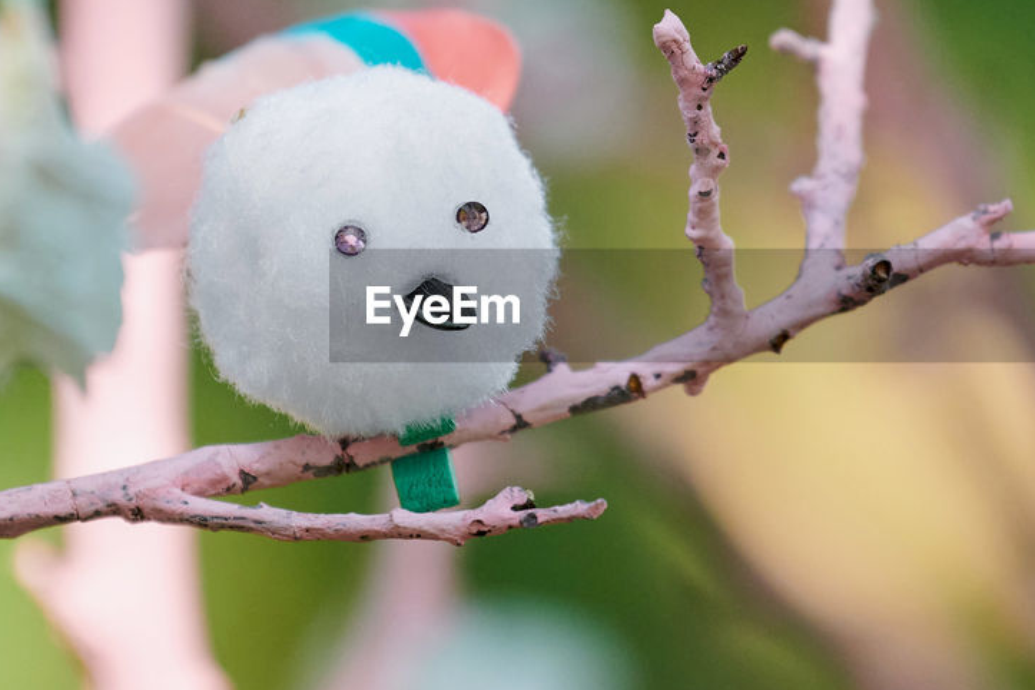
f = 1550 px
From one end to the other, the small branch stub at (706, 166) is roughly 3 centimeters.
In this image, the depth of the white pom-pom bird toy at (361, 225) is roughly 16 centimeters.
For the white pom-pom bird toy at (361, 225), the width is 4 centimeters.
The pink branch at (599, 381) has a depth from the camera of 19 centimeters.
